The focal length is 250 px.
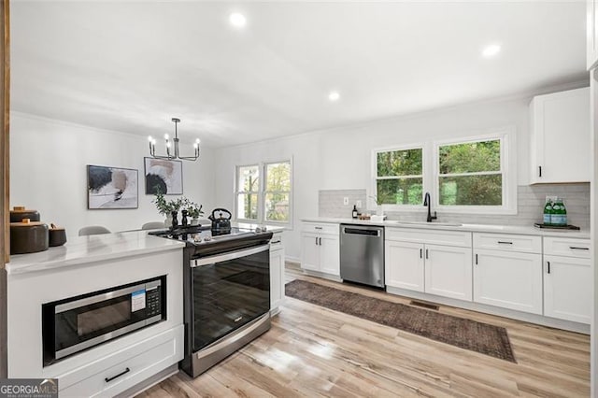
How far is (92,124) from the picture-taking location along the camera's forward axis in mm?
4328

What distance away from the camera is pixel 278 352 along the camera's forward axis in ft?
7.02

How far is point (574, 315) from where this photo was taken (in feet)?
7.97

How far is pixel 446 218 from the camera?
142 inches

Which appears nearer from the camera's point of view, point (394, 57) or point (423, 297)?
point (394, 57)

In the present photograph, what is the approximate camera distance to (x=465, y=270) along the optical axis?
2.96 m

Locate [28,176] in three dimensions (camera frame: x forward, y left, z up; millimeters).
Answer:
(3842, 4088, 346)

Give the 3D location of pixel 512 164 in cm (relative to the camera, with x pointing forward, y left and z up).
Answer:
(319, -268, 43)

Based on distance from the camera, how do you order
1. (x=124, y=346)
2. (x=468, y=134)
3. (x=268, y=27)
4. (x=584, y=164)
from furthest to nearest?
1. (x=468, y=134)
2. (x=584, y=164)
3. (x=268, y=27)
4. (x=124, y=346)

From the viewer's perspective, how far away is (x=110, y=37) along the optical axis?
199 cm

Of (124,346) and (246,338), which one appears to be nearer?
(124,346)

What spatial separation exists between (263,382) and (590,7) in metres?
2.78

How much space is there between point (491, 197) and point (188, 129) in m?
4.95

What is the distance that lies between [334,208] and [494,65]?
9.58ft

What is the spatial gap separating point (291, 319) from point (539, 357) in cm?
216

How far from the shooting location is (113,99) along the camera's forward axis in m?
3.23

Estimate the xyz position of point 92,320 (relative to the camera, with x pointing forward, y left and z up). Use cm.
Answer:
(146, 119, -70)

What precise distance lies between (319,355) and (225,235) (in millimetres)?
1255

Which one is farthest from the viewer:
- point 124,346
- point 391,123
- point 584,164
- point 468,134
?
point 391,123

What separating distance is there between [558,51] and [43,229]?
13.3 feet

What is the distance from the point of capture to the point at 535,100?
9.28 ft

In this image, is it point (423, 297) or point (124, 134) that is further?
point (124, 134)

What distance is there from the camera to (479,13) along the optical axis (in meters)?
1.75
